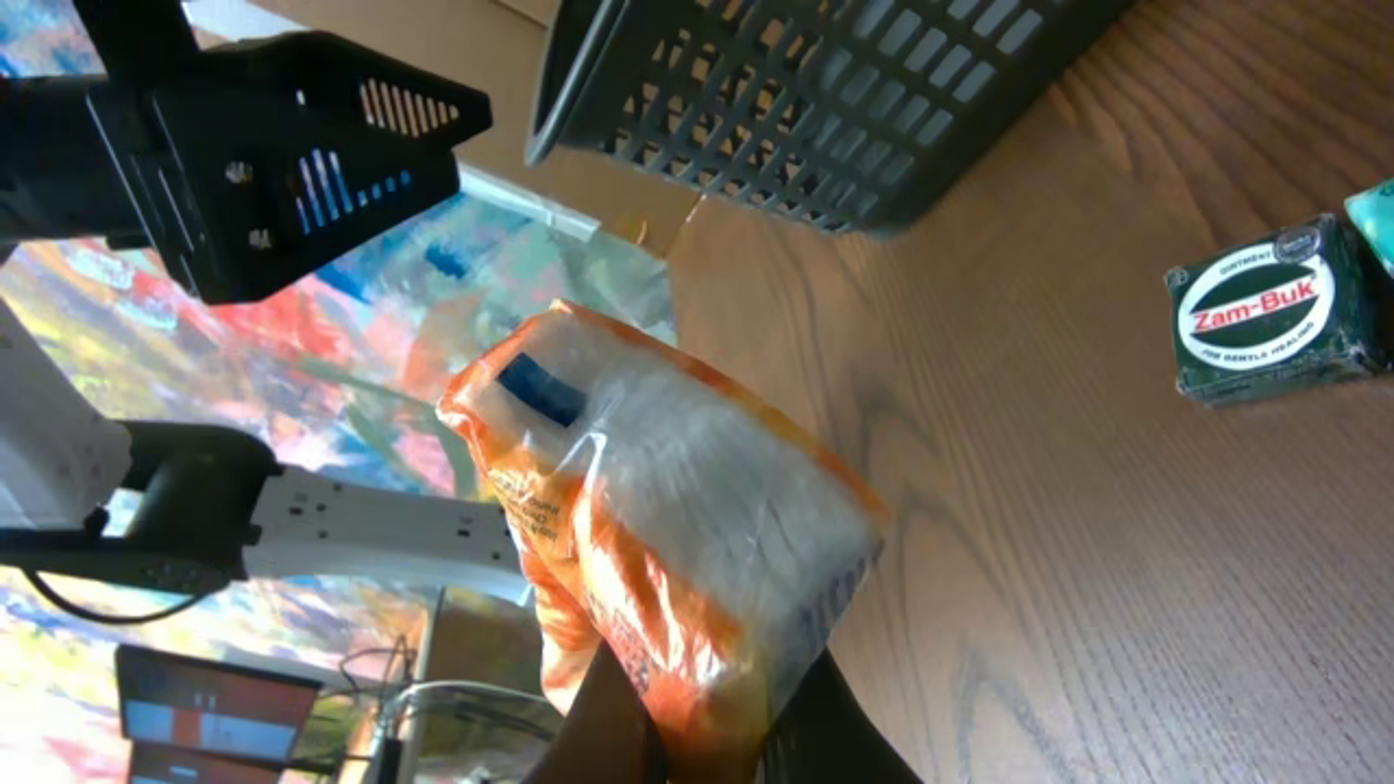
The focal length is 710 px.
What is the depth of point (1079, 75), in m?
0.439
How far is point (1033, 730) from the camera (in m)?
0.341
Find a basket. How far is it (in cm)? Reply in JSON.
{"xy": [815, 107], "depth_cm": 44.2}
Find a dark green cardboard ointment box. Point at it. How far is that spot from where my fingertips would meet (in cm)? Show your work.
Where the fingertips would meet: at (689, 648), depth ~ 9.5 cm
Dark green cardboard ointment box: at (1270, 303), depth ~ 28.2 cm
Forward = object depth - fingertip depth = 28.2 - 9.5 = 18.7 cm
Right of the fingertips ~ 23.4 cm
Down from the fingertips ~ -6.9 cm
Distance = sqrt(forward**2 + right**2 + down**2) = sqrt(18.7**2 + 23.4**2 + (-6.9)**2) = 30.7 cm
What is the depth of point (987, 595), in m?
0.385
